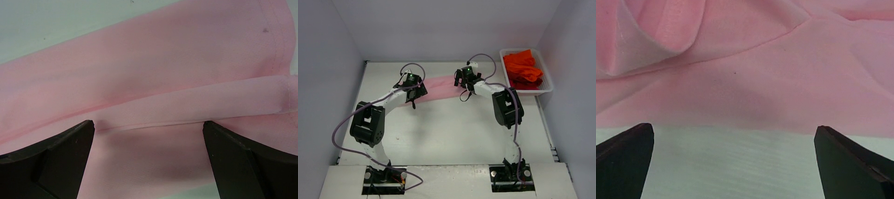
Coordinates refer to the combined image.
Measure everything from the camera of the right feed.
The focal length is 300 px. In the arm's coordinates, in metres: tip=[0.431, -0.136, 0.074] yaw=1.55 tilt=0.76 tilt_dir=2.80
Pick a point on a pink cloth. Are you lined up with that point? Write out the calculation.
Pink cloth: at (810, 61)
Going straight down, the gripper lands at: (714, 111)
Offset right in the image: about 0.065 m
Offset up in the image: about 0.031 m
Image right, in the arm's axes = (cos(yaw), sin(yaw)) = (cos(1.55), sin(1.55)) = (0.021, 1.000)
Image up, in the arm's axes = (-sin(yaw), cos(yaw)) = (-1.000, 0.021)
Move = offset right * image right + offset up * image up = 0.065 * (0.021, 1.000) + 0.031 * (-1.000, 0.021) = (-0.030, 0.066) m
New position = tip + move = (0.431, -0.136) + (-0.030, 0.066) = (0.401, -0.070) m
Distance to move = sqrt((-0.030)^2 + 0.066^2) = 0.072 m
Lined up (within 0.02 m)? 0.072 >= 0.02, so no
